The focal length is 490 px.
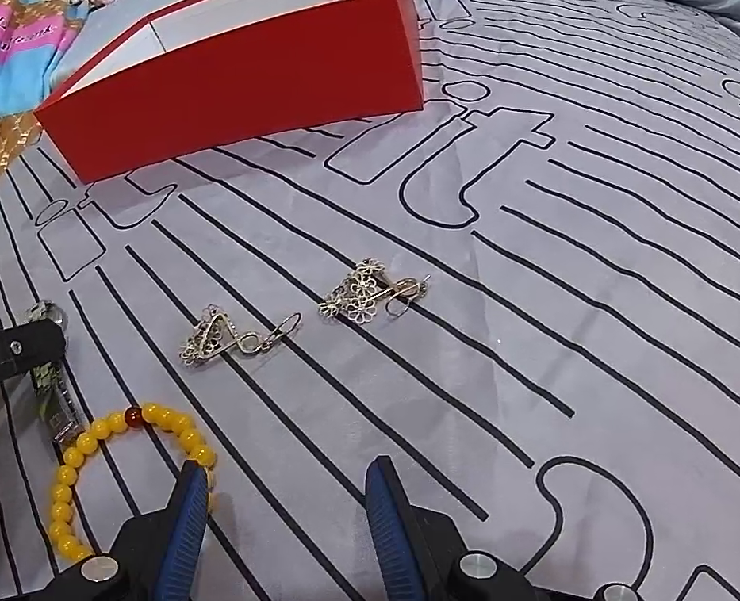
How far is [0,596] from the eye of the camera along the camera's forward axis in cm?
11.0

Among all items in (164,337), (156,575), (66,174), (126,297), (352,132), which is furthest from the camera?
(66,174)

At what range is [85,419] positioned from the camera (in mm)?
158

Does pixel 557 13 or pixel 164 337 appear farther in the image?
pixel 557 13

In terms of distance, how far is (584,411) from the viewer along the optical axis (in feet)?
0.409

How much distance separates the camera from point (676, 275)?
0.145 metres

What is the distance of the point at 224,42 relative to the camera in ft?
0.690

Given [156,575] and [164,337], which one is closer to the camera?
[156,575]

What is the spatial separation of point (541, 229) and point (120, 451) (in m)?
0.167

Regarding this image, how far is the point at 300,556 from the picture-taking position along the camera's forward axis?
11.4 centimetres

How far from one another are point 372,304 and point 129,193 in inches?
7.00

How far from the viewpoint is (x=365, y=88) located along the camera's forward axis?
23.1 cm

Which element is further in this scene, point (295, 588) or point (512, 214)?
point (512, 214)

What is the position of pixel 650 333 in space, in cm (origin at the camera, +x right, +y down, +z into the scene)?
(8.8, 0.8, 13.4)

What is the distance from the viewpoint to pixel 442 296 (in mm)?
161

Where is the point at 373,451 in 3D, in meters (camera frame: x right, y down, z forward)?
(0.002, 0.041, 0.131)

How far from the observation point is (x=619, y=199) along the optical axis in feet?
0.565

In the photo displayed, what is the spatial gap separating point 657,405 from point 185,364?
15.5cm

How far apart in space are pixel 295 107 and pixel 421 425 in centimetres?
18.0

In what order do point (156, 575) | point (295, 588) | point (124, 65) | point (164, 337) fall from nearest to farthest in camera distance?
point (156, 575) < point (295, 588) < point (164, 337) < point (124, 65)

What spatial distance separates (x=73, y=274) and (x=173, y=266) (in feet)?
0.223

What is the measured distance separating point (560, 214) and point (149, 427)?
0.543ft

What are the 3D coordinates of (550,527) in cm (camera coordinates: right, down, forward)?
(4.7, 5.4, 10.7)
